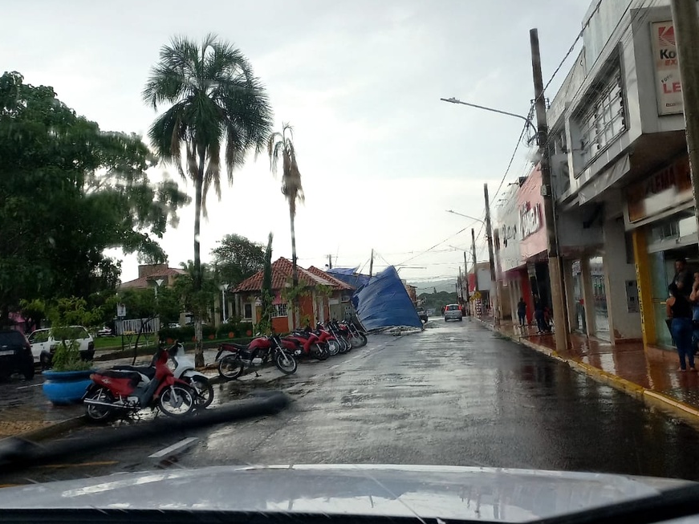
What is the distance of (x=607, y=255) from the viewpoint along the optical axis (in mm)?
21806

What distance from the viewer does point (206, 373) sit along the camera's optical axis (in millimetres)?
19952

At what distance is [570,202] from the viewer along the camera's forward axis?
22506 millimetres

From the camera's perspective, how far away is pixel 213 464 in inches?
306

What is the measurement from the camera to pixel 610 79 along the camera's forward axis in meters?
15.8

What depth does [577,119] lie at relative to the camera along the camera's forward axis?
19.6 m

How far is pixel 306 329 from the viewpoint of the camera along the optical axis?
82.8 feet

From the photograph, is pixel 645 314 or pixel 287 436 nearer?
pixel 287 436

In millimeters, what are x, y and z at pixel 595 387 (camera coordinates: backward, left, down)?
(-13120, -4077, 2072)

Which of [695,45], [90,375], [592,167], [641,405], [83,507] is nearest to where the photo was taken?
[83,507]

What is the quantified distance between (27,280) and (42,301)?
2922 millimetres

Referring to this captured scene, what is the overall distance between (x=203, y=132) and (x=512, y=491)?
18.6 metres

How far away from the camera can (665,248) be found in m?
17.3

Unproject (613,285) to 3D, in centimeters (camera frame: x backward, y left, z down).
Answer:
(-2155, -719, 63)

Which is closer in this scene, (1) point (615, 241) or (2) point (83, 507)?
(2) point (83, 507)

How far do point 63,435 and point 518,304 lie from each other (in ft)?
108

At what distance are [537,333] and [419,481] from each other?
93.5ft

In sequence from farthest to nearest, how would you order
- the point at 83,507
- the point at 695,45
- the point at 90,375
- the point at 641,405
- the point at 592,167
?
the point at 592,167
the point at 90,375
the point at 641,405
the point at 695,45
the point at 83,507

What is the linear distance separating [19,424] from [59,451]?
428 inches

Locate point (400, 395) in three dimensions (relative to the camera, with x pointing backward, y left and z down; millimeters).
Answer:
(-12878, -830, 2144)

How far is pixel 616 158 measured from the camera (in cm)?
1535

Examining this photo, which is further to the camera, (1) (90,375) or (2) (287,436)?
(1) (90,375)

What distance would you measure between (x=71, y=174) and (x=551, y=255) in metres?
13.1
